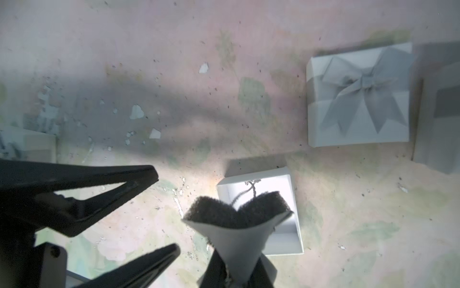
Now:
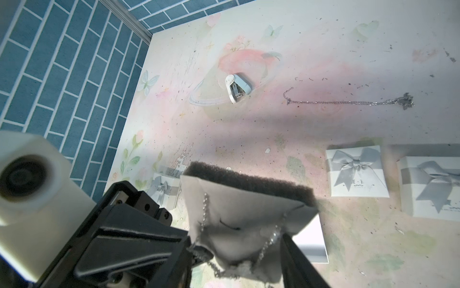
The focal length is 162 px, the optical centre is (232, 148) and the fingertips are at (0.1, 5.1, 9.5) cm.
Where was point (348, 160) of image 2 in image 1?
[353, 76]
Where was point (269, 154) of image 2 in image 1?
[208, 76]
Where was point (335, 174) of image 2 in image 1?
[323, 106]
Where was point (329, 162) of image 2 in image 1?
[315, 85]
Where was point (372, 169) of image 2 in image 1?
[391, 92]
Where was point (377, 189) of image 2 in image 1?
[391, 129]
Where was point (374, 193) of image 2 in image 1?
[385, 137]
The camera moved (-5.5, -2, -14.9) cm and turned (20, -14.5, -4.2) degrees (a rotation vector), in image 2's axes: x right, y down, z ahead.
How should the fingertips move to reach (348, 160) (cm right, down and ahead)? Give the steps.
Match in image 1: (353, 76)
Lens distortion: small
With the camera's turn undone = (353, 76) rotated by (-20, 14.5, 4.2) degrees = (421, 139)
Shift in x = 421 - 348 = 73 px
Pixels from centre = 421 - 232 = 189 px
Depth = (focal length * move right - pixels from centre * move ahead) / shift = (162 * (-5.5) - 189 * (-14.9)) / 73 = (-891 - (-2816.1)) / 73 = 1925.1 / 73 = 26.4 cm
Right of the camera ≈ 19.0 cm
Down from the camera ≈ 1.7 cm
From the fingertips = (right, down, depth) - fingertips = (19.0, 1.7, 26.4) - (0.1, 5.1, 9.5) = (18.9, -3.4, 16.9) cm
Between the fingers? no
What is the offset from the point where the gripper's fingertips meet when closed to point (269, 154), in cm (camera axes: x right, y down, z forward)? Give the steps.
Match in image 1: (208, 76)
Lens distortion: small, but non-square pixels can throw off triangulation
Depth by eye ≈ 34.5 cm
Right of the camera ≈ 8.0 cm
Down from the camera ≈ 1.1 cm
From the fingertips = (right, down, depth) - fingertips = (8.0, 1.1, 34.5) - (0.1, 5.1, 9.5) = (7.9, -4.0, 25.0) cm
Between the fingers? no
